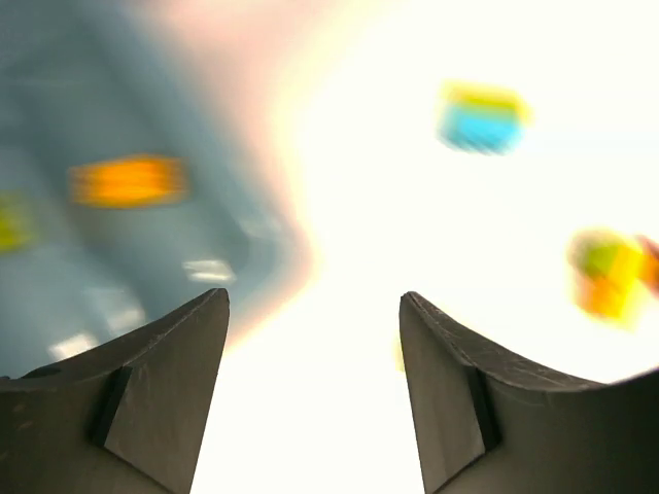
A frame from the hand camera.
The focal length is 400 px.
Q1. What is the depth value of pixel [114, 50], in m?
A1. ~0.344 meters

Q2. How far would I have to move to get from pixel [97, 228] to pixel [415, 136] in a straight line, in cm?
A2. ~27.9 centimeters

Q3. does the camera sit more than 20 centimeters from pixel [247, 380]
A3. yes

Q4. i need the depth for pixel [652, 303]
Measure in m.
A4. ~0.339 meters

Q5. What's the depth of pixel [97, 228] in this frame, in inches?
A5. ~13.1 inches

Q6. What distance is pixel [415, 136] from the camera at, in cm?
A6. ~34.4 centimeters

